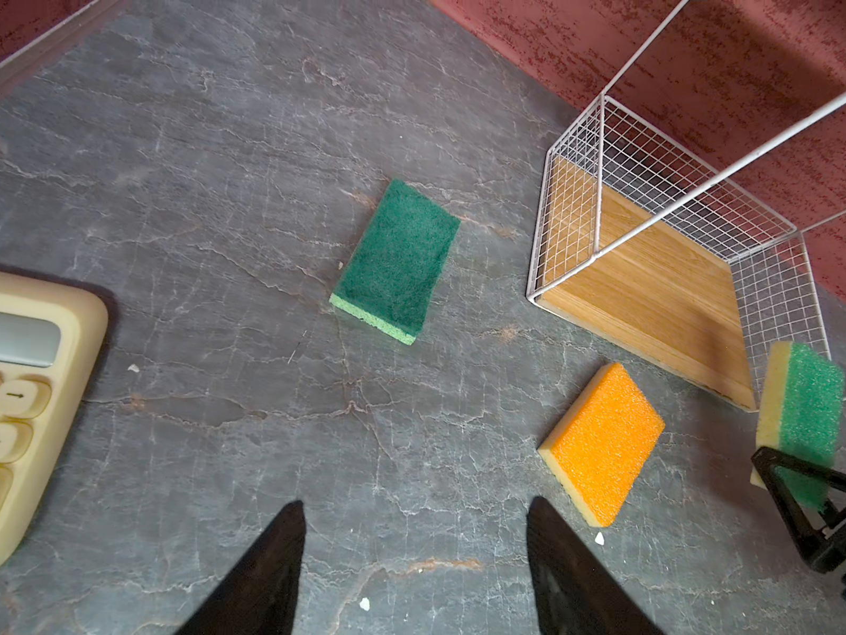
Q: With a dark bar growing down from the image's top, would the orange sponge seen at [594, 451] stay uncovered longer than the cream calculator?
A: yes
Q: After rotating the picture half a turn, is the dark green sponge seen at [393, 270] on the right or left of the cream calculator?
A: left
Q: To line the cream calculator up vertically with the orange sponge seen at [594, 451] in the picture, must the cream calculator slide to the right?
A: yes
Q: Scanning the photo bottom row first and moving up, which gets encountered earlier, the orange sponge seen at [594, 451] or the cream calculator?
A: the orange sponge
Q: From the camera's view, which side of the gripper is the orange sponge seen at [594, 451] not on, right or left?
A: left
Q: Moving straight at a fixed speed, which of the dark green sponge seen at [393, 270] or the cream calculator would take the camera more seconds to touch?
A: the dark green sponge
